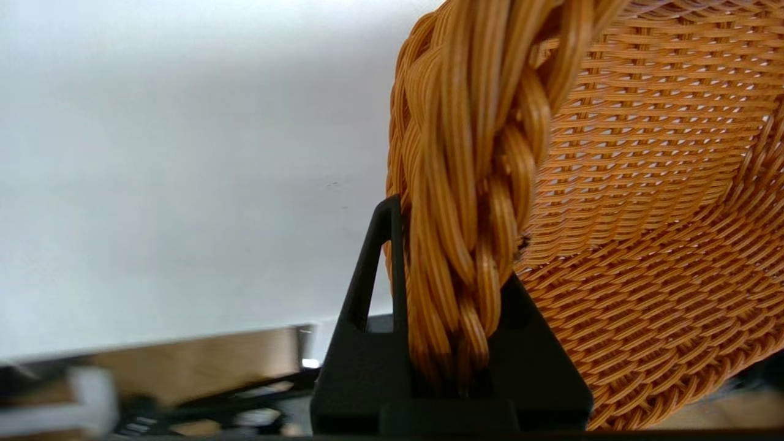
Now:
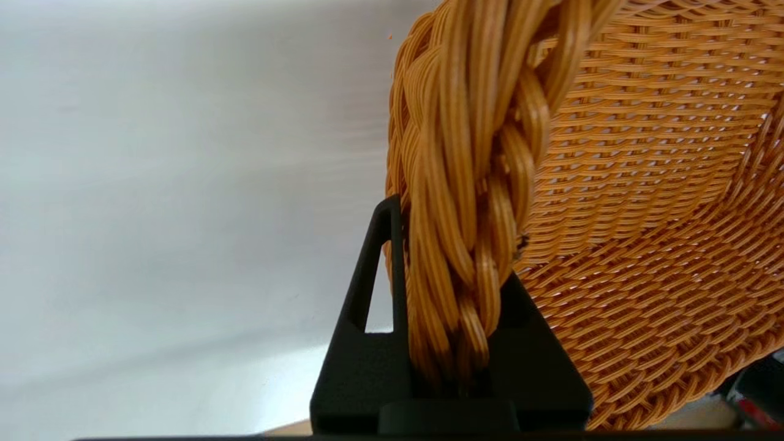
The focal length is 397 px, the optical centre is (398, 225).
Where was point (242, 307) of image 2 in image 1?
[301, 185]
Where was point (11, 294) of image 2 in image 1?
[127, 134]
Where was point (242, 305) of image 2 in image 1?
[302, 184]
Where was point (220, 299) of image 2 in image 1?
[285, 174]
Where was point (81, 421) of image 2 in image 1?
[153, 275]
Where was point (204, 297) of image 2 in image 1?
[273, 169]
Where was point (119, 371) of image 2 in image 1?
[192, 229]
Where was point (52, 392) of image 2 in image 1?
[137, 238]
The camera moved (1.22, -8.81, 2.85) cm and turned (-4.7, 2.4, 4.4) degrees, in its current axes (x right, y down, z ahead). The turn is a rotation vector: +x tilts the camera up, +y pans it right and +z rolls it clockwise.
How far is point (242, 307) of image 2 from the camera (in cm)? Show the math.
Match in image 1: (301, 185)
Lens distortion: small
Corrected for the turn = (301, 185) rotated by (4.7, -2.4, -4.4) degrees = (278, 160)
Shift in y = 160 − 307 = -147 px
Pixels from centre = 160 − 225 = -65 px
Depth = (focal length × move down − pixels from centre × move ahead) / shift = (397 × (-8.81) − (-65) × 2.85) / (-147) = (-3497.57 − (-185.25)) / (-147) = -3312.32 / (-147) = 22.5 cm
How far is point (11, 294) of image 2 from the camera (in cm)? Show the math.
Match in image 1: (127, 134)
Lens distortion: small
Corrected for the turn = (127, 134) rotated by (4.7, -2.4, -4.4) degrees = (88, 119)
Shift in y = 119 − 294 = -175 px
Pixels from centre = 119 − 225 = -106 px
Depth = (focal length × move down − pixels from centre × move ahead) / shift = (397 × (-8.81) − (-106) × 2.85) / (-175) = (-3497.57 − (-302.1)) / (-175) = -3195.47 / (-175) = 18.3 cm
